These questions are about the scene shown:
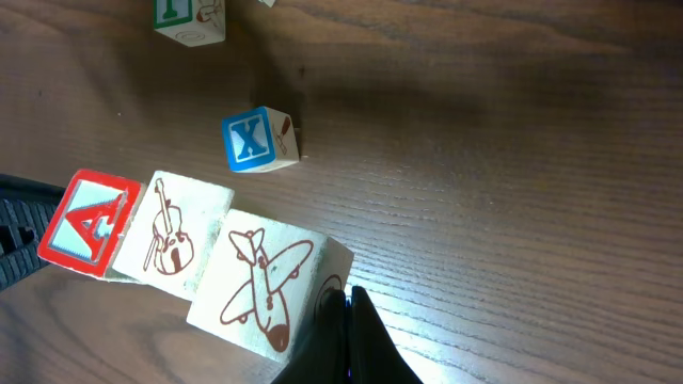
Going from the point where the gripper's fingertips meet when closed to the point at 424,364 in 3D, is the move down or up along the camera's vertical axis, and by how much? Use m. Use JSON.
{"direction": "down", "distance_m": 0.061}

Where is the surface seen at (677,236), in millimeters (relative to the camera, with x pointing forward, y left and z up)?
(152, -150, -20)

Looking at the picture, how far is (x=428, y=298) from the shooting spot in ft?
0.61

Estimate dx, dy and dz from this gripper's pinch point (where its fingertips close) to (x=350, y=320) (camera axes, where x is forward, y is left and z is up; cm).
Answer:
(-2.0, -0.3, 0.7)

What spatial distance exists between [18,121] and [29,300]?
0.500 ft

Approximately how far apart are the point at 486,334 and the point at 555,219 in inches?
2.68

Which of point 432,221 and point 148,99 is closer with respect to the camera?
point 432,221

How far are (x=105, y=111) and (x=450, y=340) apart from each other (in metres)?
0.28

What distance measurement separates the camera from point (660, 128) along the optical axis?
0.499 ft

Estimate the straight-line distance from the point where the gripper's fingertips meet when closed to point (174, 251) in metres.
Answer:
0.05

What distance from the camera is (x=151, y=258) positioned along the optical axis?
0.324 feet

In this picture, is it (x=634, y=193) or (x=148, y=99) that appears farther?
(x=148, y=99)

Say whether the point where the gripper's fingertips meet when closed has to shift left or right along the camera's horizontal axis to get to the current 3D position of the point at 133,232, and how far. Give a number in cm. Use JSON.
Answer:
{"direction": "left", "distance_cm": 6.1}

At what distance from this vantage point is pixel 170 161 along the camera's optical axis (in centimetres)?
23.9

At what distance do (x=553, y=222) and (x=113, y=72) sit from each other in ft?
0.99

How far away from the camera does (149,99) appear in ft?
0.80

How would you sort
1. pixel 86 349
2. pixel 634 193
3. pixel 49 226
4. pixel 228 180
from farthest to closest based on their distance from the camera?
pixel 86 349
pixel 228 180
pixel 634 193
pixel 49 226

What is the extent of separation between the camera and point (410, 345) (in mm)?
191

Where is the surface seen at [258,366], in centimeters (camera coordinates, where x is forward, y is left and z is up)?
(22.3, 5.2, -11.4)

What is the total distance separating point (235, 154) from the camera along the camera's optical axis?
18.7 cm

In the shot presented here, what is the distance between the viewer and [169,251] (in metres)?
0.10

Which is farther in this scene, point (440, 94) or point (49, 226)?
point (440, 94)

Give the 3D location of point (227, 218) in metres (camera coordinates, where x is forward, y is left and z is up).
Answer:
(0.096, 0.031, -0.008)

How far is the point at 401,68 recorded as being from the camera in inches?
7.34

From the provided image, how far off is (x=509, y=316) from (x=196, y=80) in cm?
23.3

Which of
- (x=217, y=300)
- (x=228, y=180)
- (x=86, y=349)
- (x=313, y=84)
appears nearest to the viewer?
(x=217, y=300)

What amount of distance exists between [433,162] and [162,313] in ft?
0.70
